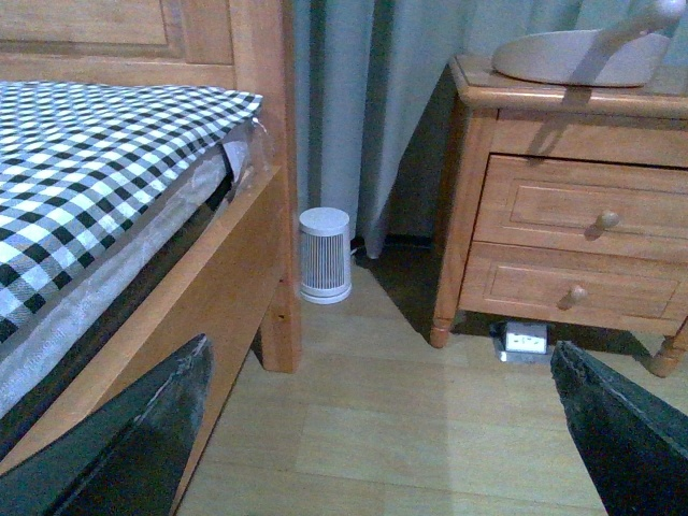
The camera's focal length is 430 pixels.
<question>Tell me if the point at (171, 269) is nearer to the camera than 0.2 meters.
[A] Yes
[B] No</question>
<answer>[B]</answer>
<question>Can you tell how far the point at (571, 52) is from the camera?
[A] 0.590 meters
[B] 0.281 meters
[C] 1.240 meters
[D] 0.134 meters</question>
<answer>[A]</answer>
